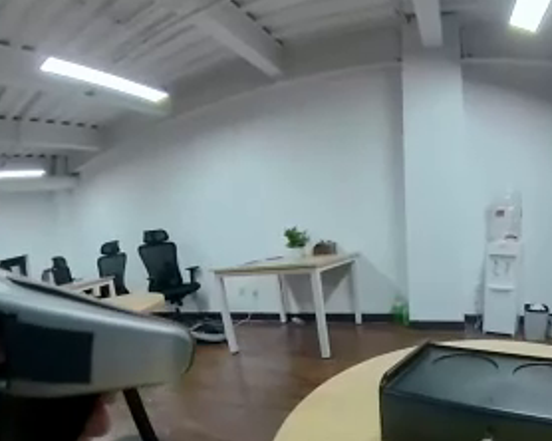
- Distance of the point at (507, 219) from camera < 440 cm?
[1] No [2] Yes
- 2
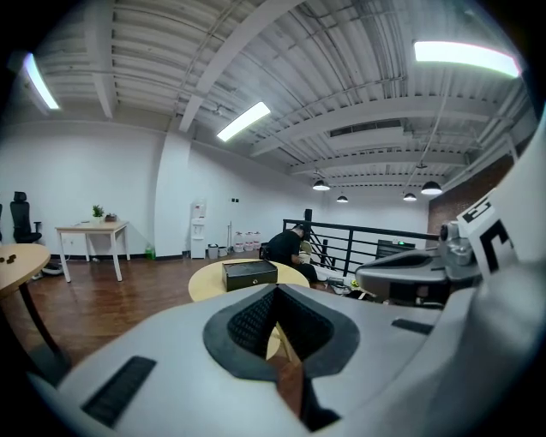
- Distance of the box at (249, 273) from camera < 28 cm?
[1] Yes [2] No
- 2
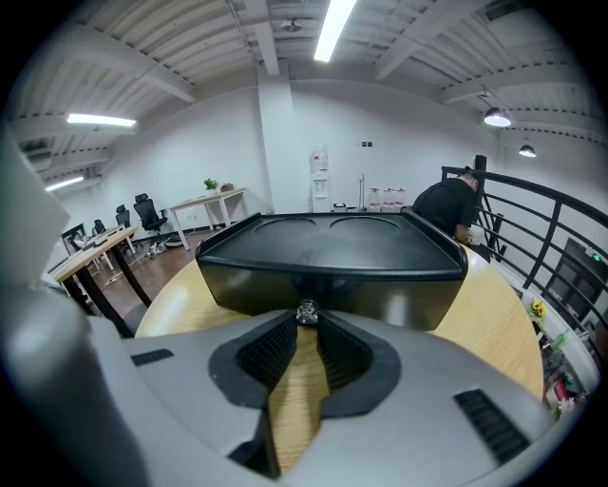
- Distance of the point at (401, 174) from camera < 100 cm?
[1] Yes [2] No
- 2
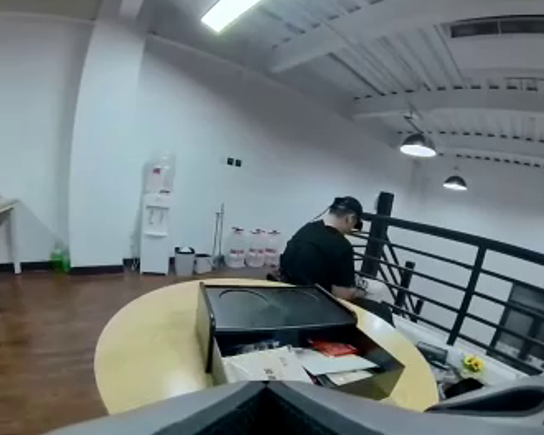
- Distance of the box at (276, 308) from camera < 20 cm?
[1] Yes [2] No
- 2
